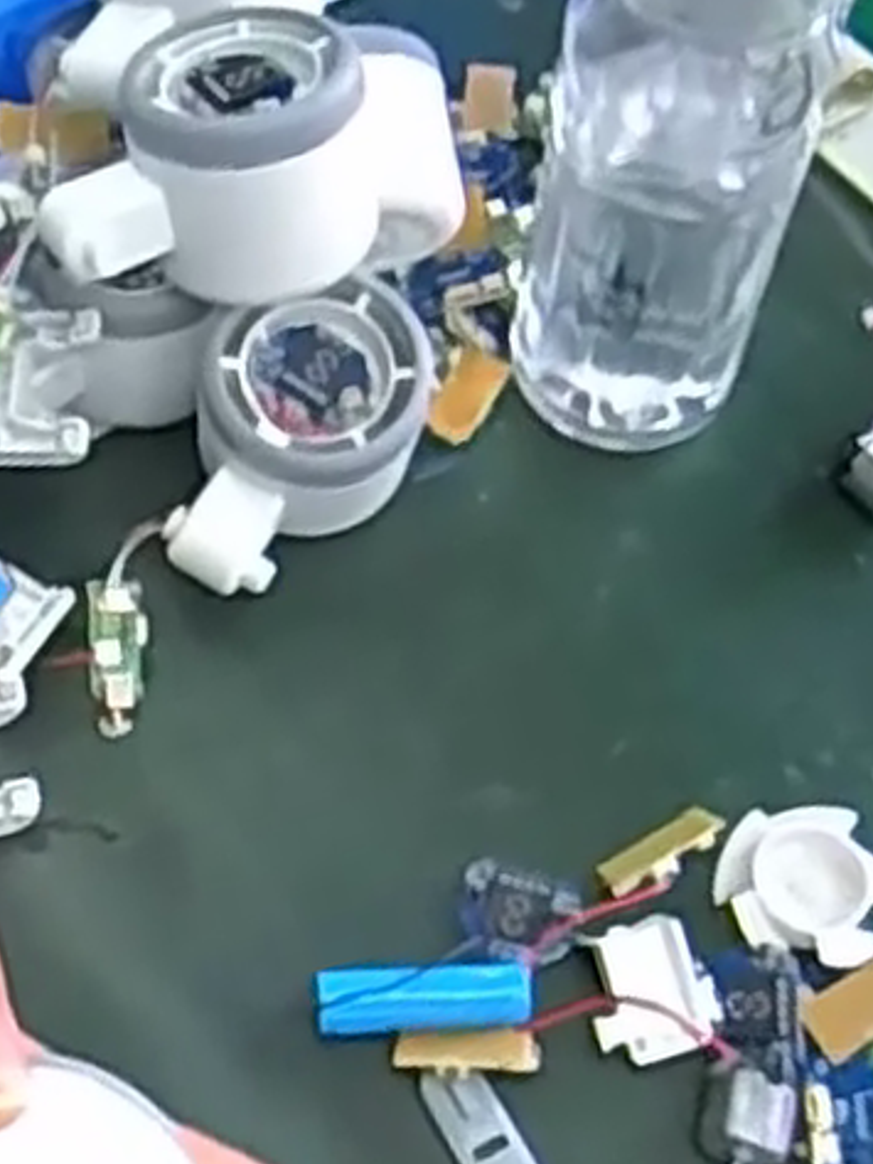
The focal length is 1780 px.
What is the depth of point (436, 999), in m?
0.404
